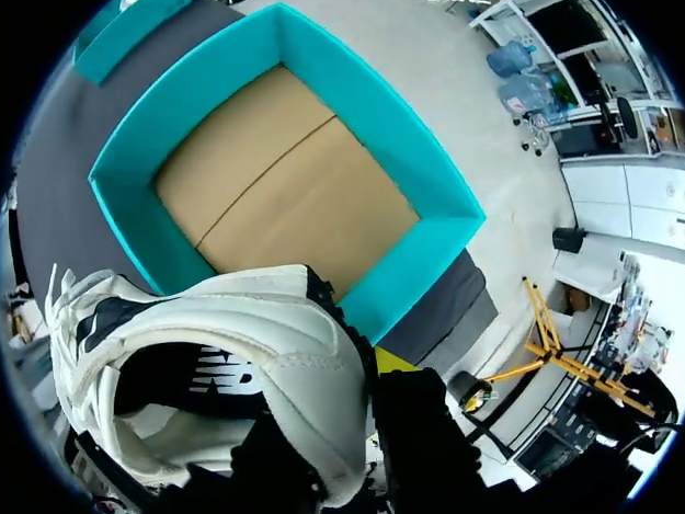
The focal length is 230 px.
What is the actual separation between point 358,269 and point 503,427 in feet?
8.50

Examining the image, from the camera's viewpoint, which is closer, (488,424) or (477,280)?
(477,280)

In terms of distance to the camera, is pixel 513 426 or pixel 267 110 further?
pixel 513 426

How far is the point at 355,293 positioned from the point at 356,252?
5.9cm

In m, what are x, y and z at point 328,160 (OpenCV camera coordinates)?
(-0.021, -0.137, 0.306)

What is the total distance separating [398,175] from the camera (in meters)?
0.30

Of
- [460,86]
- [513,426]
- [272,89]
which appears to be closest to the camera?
[272,89]

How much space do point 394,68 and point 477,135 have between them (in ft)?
2.29

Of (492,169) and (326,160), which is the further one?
(492,169)

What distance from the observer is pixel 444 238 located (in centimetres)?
25.2

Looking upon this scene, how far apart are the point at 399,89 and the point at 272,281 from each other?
141.4cm

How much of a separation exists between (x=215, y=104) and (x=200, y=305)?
0.33 metres

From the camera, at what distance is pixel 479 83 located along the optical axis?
113.6cm

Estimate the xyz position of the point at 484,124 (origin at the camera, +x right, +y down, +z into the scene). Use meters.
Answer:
(0.977, -0.947, 1.190)

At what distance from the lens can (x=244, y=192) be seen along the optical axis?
0.960 ft

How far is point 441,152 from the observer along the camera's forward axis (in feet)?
0.65

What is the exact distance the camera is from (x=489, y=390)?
117.6cm

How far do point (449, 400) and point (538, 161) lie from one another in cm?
217.9

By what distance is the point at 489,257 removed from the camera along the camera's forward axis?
1313mm

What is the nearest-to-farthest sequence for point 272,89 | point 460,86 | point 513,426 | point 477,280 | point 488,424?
point 272,89 → point 477,280 → point 460,86 → point 513,426 → point 488,424

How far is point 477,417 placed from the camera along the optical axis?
160.8 centimetres

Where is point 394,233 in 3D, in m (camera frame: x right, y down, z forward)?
(0.078, -0.035, 0.342)

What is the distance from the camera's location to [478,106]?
1.16m
